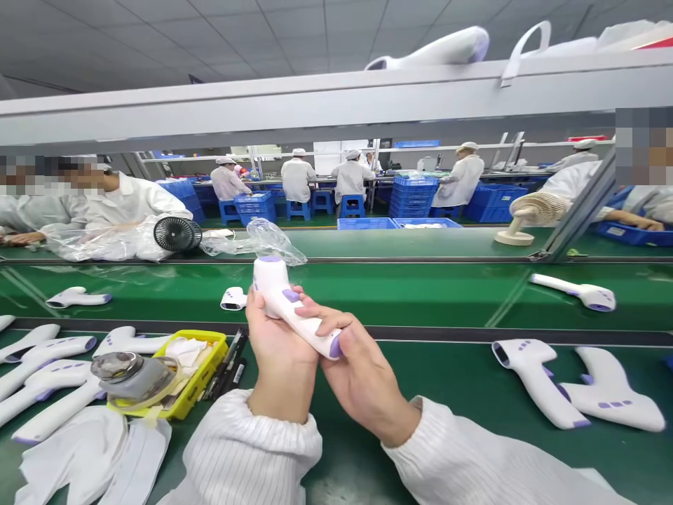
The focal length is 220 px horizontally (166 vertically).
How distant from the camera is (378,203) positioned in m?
4.69

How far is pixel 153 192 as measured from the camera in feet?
3.64

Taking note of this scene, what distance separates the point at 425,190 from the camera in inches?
128.01

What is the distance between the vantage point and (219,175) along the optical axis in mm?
3047

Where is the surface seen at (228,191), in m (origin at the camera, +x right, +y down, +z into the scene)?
(-1.672, -1.235, 3.226)

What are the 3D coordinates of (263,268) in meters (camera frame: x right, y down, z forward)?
(-0.084, 0.023, 0.241)

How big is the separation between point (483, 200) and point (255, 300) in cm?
437.3

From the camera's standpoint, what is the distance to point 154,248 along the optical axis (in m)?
0.73

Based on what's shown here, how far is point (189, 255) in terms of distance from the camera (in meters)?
0.87

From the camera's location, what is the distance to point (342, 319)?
20.4cm

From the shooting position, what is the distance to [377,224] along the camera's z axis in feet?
6.09

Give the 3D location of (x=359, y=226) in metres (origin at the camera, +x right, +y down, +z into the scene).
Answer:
(0.187, -0.290, 1.890)

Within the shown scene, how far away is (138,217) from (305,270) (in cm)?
116.9

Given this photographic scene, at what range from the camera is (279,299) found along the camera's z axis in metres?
0.23
